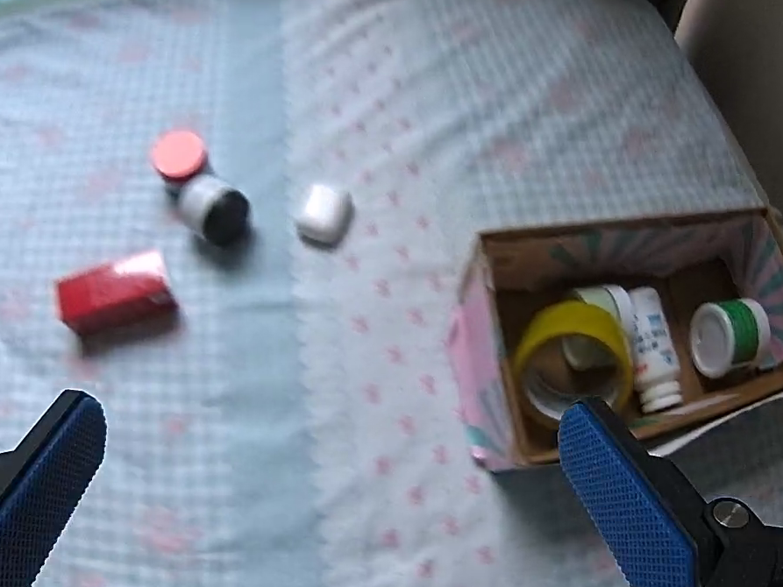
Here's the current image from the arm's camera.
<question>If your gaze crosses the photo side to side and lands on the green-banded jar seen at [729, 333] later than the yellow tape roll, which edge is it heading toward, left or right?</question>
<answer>Right.</answer>
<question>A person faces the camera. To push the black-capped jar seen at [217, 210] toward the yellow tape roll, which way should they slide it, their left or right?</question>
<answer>Left.</answer>
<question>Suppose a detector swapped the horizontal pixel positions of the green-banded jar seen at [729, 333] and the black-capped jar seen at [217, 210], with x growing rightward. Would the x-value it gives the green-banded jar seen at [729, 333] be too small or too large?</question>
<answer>Too small.</answer>
